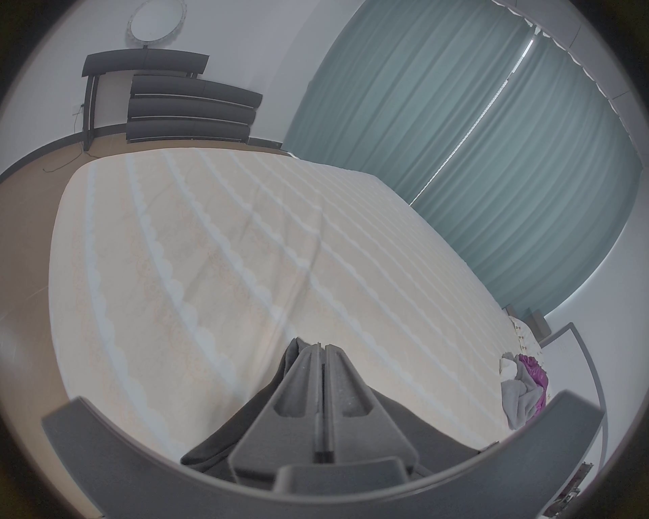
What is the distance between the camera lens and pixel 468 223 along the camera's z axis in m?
1.144

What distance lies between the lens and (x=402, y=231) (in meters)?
0.600

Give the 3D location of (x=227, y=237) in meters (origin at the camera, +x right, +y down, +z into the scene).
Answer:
(-0.128, -0.030, 0.215)

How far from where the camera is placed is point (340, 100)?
1343 mm

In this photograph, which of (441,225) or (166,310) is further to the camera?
(441,225)

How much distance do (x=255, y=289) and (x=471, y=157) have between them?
1.647 m

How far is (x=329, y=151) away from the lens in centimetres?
162.3

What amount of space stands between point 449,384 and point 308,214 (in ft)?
1.390

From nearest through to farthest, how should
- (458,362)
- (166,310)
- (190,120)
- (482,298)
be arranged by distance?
(166,310), (458,362), (482,298), (190,120)

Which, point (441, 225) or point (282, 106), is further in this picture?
point (282, 106)

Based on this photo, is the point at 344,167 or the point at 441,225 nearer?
the point at 441,225

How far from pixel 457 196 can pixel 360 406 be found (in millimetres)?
1603

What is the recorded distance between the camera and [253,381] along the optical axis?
0.423 ft

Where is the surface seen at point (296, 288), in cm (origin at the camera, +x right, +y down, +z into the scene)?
(-3.4, 3.6, 21.8)

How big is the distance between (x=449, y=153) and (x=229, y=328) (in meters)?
1.665

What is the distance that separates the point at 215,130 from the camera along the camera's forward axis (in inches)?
48.98

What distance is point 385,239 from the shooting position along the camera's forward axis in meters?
0.461

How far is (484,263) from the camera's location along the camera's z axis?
3.755 ft

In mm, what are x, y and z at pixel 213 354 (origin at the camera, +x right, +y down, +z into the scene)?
(-97, 83, 127)

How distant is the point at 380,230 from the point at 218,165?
44.0 centimetres

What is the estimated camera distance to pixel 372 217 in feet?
1.738

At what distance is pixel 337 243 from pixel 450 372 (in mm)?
332

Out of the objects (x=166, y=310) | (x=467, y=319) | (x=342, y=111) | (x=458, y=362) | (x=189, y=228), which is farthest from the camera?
(x=342, y=111)
